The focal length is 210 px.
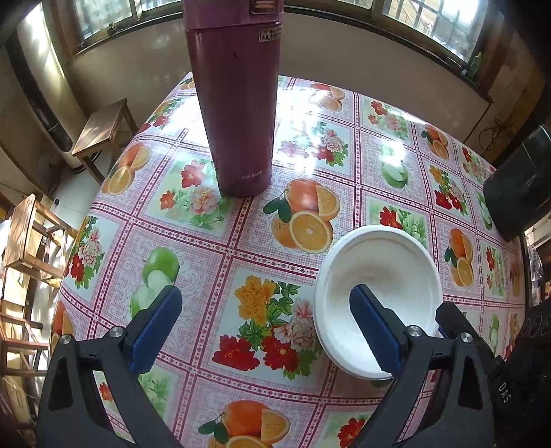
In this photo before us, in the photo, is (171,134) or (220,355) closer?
(220,355)

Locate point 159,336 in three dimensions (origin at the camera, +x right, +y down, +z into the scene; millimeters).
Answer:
(-48, 51, 79)

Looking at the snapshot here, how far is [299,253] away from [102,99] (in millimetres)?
1775

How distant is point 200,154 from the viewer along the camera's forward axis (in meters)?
0.256

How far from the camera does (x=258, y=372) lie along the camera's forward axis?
15.6 centimetres

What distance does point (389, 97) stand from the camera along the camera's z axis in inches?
29.96

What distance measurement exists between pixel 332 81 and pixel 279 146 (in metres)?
0.839

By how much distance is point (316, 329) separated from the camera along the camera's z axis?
13.4cm

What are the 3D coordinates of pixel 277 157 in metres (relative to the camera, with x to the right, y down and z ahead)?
(0.016, -0.086, 0.258)

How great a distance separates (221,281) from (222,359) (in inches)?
2.93

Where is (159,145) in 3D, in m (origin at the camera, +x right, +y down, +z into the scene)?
(-0.146, -0.112, 0.257)

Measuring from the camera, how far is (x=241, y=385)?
0.151m

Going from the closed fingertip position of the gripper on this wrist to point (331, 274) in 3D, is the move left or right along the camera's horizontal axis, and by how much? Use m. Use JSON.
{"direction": "right", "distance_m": 0.050}

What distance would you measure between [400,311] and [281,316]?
0.123 meters

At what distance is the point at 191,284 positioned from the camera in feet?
0.620

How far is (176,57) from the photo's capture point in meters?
0.808

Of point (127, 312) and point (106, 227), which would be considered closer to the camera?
point (127, 312)

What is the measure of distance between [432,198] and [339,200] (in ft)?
0.529

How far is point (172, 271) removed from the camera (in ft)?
0.634

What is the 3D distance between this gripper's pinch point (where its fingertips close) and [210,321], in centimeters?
8.4

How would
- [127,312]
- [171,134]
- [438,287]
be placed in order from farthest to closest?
[171,134] → [127,312] → [438,287]

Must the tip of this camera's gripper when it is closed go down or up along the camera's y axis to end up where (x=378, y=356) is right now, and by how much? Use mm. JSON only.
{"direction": "down", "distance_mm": 23}

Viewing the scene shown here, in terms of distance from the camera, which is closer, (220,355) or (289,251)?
(220,355)

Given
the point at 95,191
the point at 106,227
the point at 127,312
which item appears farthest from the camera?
the point at 95,191

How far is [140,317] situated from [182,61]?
127.0 cm

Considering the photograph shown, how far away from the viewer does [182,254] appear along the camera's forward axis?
7.93 inches

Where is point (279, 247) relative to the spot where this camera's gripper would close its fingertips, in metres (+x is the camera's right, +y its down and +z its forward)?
(0.015, -0.014, 0.077)
